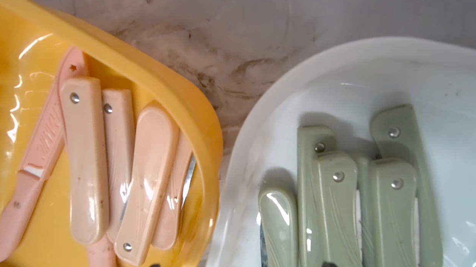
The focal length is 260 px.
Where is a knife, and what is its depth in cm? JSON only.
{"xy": [43, 149], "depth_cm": 16.9}
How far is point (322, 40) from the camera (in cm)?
13.7
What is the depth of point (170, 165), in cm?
14.7
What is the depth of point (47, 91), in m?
0.17
